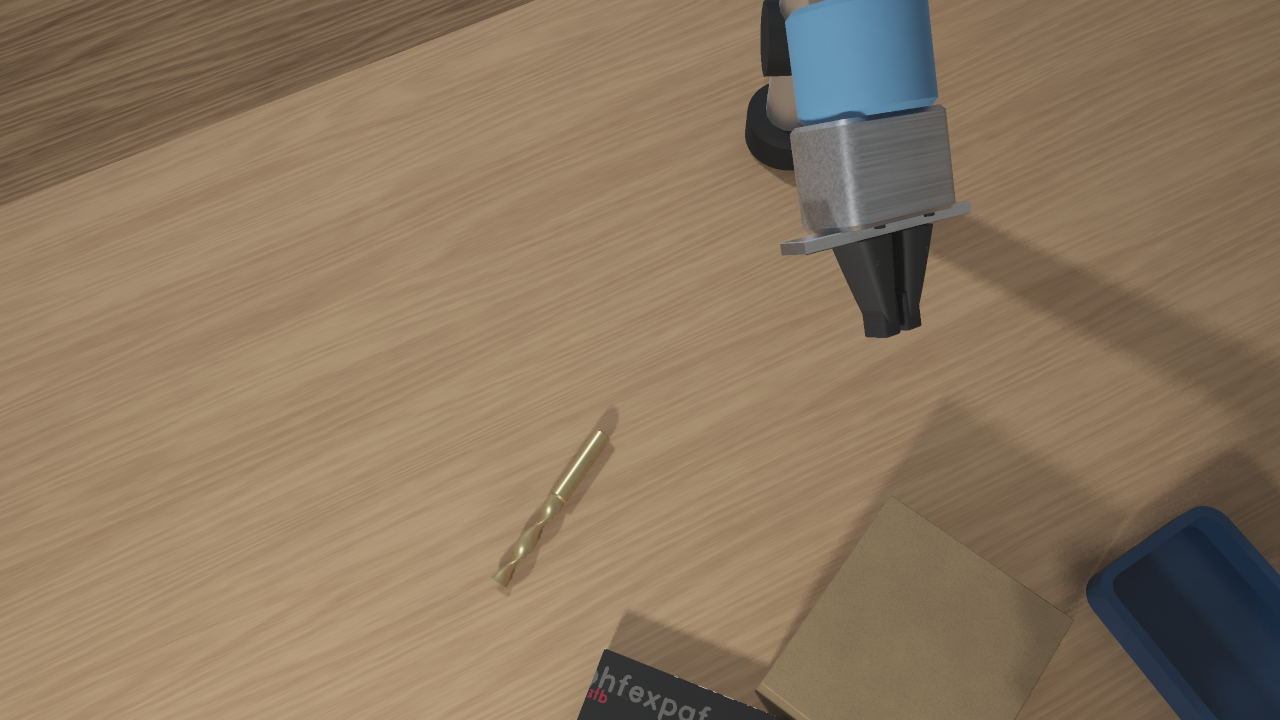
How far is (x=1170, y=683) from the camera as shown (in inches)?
23.94

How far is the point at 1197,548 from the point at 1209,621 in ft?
0.155

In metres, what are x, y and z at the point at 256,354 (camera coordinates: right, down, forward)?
(-0.284, -0.004, 0.740)

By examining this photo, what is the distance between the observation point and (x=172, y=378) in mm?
734

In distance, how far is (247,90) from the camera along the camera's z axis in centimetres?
168.9

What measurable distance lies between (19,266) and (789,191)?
1.976ft

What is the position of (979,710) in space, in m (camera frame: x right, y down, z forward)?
(0.197, 0.204, 0.581)

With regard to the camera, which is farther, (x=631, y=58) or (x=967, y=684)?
(x=631, y=58)

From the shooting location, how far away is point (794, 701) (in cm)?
58.6

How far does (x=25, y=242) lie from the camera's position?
2.578ft

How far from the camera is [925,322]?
0.736 meters

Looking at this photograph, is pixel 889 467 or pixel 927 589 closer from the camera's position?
pixel 927 589

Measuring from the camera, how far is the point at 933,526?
0.627 metres

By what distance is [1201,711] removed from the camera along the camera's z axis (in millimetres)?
597

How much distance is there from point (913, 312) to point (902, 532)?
0.682 ft

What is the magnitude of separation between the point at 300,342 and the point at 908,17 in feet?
1.657

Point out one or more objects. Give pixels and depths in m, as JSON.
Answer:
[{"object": "box", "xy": [916, 633], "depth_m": 0.600}]
